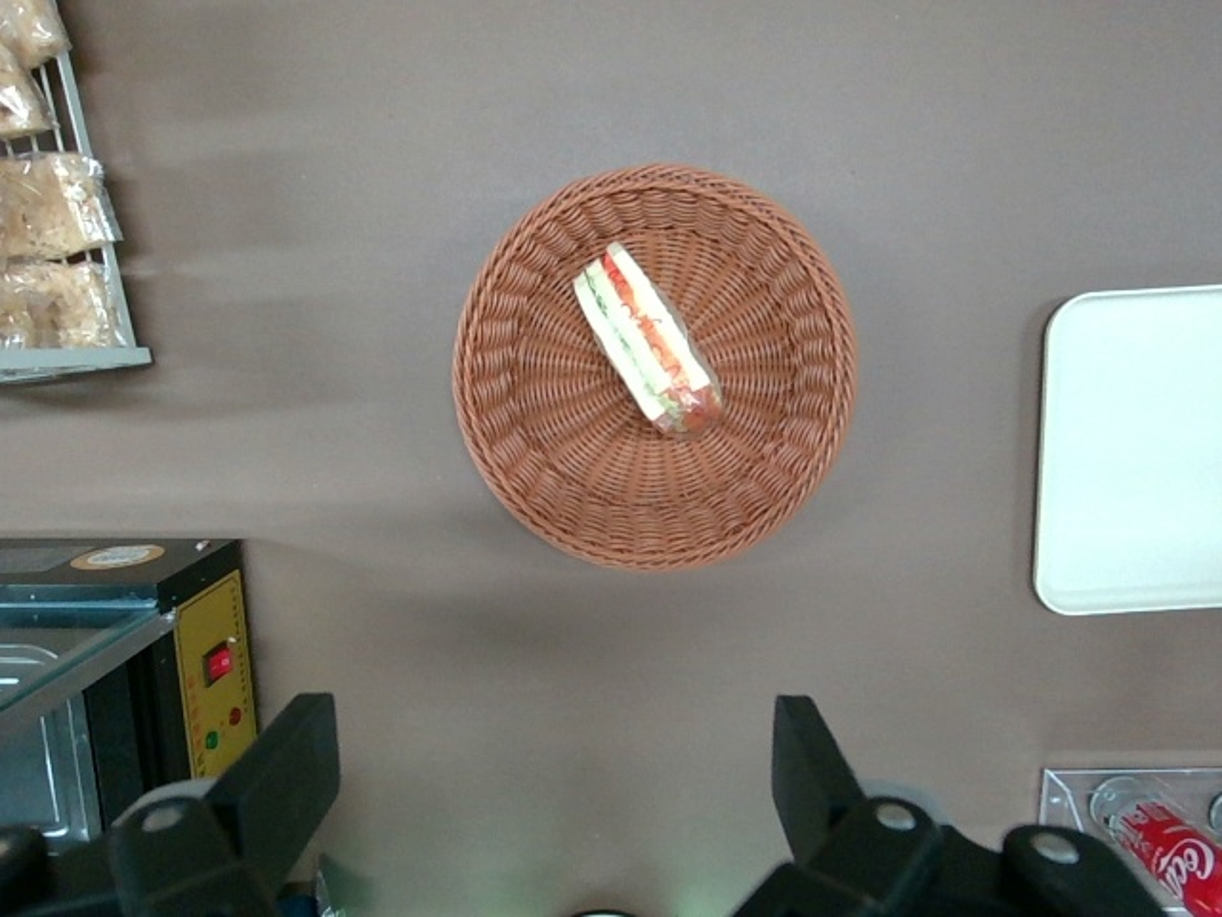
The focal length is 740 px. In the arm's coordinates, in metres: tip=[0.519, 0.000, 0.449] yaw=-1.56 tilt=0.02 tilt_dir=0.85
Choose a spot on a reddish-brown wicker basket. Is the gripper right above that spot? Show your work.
Reddish-brown wicker basket: at (621, 495)
Going straight down, the gripper lands at: (607, 451)
Gap right in the picture ~ 0.011 m
Gap up in the picture ~ -0.036 m
Picture right, in the arm's axes = (cos(yaw), sin(yaw)) = (cos(-1.56), sin(-1.56)) = (0.011, -1.000)
Picture up, in the arm's axes = (-sin(yaw), cos(yaw)) = (1.000, 0.011)
Move = gap right * picture right + gap up * picture up = 0.011 * (0.011, -1.000) + (-0.036) * (1.000, 0.011) = (-0.036, -0.011) m
Goal = tip + move = (0.519, 0.000) + (-0.036, -0.011) = (0.483, -0.011) m
Length of the move = sqrt((-0.036)**2 + (-0.011)**2) = 0.038 m
Lined up (within 0.02 m)? 0.038 >= 0.02, so no
